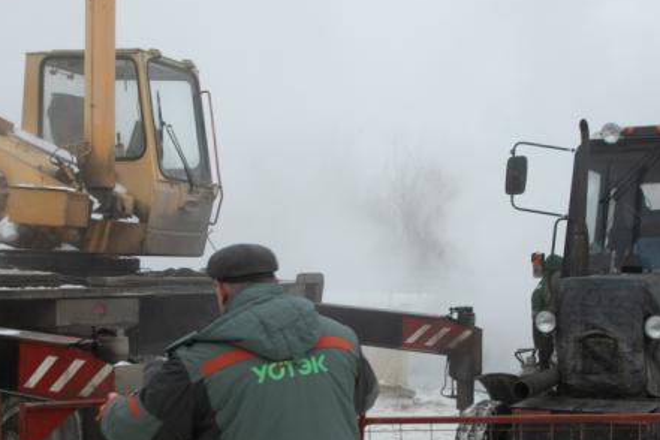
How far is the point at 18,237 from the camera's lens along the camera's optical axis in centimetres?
734

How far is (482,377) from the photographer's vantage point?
6.19 meters

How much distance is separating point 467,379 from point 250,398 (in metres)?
6.16

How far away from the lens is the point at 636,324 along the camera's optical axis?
5.92 m

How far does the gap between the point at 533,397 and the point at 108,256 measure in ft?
11.8

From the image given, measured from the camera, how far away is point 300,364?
2.84 m

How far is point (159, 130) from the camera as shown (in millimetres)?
8001

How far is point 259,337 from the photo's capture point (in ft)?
9.18

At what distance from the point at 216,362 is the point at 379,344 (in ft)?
18.6

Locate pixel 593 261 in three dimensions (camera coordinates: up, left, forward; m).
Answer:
(-0.31, -1.95, 7.32)

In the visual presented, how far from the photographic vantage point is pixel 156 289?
784 cm

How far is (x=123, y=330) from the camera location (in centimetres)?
777

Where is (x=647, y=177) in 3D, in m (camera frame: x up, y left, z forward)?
(0.31, -2.32, 7.28)

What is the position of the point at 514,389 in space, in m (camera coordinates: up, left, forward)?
(-1.03, -1.12, 5.97)

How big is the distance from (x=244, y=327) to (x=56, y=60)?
19.2 ft

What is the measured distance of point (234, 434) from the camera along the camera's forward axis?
277 centimetres

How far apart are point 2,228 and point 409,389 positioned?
6.59 m
